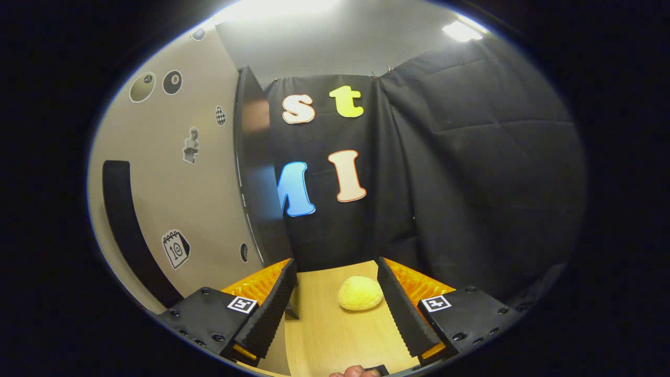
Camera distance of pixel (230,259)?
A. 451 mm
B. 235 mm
B
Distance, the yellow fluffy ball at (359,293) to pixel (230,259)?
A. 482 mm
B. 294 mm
A
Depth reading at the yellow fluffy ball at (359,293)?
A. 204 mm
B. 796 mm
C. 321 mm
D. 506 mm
D
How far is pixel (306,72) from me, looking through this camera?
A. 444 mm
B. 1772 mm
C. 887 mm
C
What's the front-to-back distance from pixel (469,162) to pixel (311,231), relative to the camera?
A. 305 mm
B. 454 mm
A
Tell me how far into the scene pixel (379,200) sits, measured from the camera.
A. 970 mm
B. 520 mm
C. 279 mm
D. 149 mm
A
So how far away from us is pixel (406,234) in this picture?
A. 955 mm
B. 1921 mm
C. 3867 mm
A
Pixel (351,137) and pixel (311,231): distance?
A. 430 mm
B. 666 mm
B
